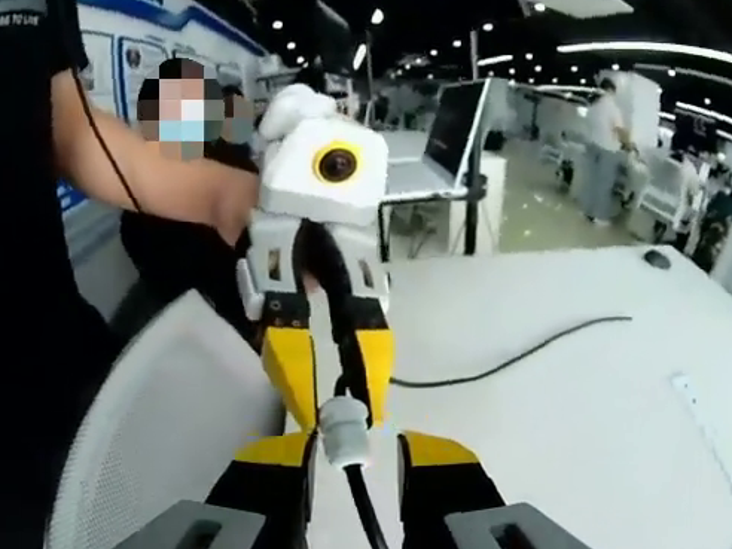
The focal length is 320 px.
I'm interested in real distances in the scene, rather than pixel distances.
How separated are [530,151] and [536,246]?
3.016 metres

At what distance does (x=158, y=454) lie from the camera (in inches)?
8.30

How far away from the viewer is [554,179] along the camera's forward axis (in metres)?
3.939

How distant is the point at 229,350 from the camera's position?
1.187ft

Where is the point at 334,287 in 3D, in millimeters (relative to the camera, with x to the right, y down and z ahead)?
(-18, 8, 176)

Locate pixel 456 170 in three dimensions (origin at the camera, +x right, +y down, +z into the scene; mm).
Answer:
(185, -211, 600)

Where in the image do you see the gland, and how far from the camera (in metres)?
(344, 433), 0.107 metres

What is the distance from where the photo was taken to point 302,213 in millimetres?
183

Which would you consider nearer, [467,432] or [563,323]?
[467,432]

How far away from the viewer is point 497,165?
183.2 centimetres

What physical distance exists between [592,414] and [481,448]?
16.5 cm

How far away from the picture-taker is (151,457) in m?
0.202

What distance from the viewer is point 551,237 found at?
2.593 meters

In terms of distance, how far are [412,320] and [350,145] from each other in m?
0.370

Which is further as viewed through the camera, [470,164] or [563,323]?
[470,164]

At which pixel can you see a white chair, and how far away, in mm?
(145, 433), 211 mm

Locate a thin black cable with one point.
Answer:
(369, 515)

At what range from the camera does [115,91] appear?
41.86 inches

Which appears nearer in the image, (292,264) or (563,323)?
(292,264)

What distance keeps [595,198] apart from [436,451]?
12.383ft
